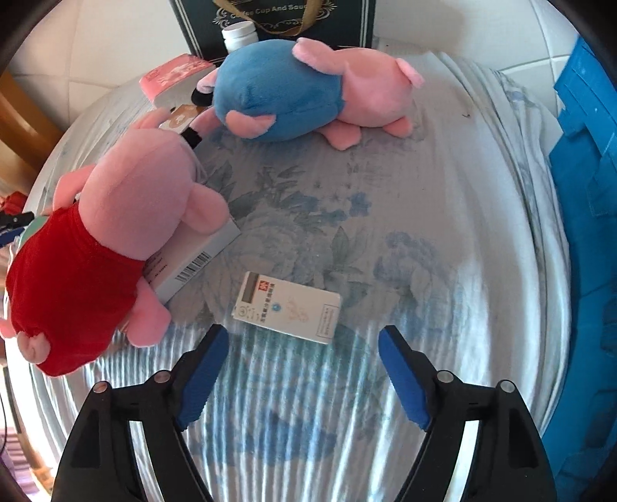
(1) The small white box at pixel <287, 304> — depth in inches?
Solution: Estimated at 5.2 inches.
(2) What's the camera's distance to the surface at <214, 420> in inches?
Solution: The surface at <214, 420> sits about 5.7 inches away.
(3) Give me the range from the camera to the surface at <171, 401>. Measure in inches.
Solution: Looks like 2.5 inches.
